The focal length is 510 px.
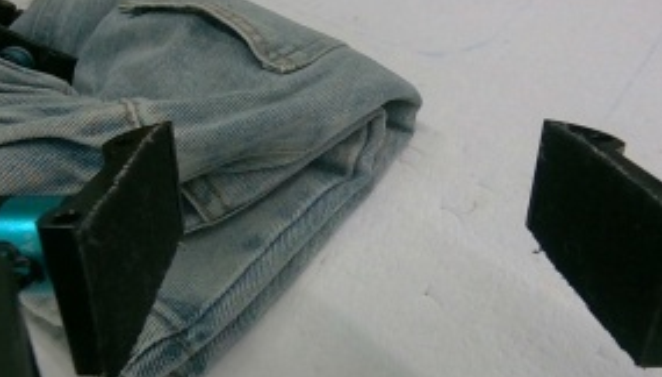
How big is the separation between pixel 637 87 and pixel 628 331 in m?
0.195

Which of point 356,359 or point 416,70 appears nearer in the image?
point 356,359

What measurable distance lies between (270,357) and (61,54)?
16.7cm

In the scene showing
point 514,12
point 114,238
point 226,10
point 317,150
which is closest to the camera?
point 114,238

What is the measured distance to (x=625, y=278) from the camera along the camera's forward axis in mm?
85

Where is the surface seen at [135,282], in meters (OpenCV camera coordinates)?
(-0.033, 0.016, 0.085)

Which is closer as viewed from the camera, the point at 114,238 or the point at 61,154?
the point at 114,238

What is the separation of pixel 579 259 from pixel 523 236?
91mm

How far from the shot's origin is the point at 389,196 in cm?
20.2

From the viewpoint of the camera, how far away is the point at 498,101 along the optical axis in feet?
0.783

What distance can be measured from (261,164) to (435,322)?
0.259 feet

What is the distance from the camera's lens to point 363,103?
0.190 meters

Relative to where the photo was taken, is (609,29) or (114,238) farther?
(609,29)

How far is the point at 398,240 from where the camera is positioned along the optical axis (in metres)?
0.188

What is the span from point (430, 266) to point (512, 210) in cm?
4.2

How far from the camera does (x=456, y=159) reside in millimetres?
214

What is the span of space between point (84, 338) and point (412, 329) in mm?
112

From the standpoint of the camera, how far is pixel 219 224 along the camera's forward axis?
0.599 ft

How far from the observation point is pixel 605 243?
0.090m

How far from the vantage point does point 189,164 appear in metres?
0.163

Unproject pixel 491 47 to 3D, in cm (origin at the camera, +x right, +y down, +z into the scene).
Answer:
(8.5, -7.5, 27.0)

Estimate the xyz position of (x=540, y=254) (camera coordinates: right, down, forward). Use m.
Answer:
(0.073, 0.023, 0.180)

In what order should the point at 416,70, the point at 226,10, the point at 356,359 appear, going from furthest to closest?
the point at 416,70
the point at 226,10
the point at 356,359
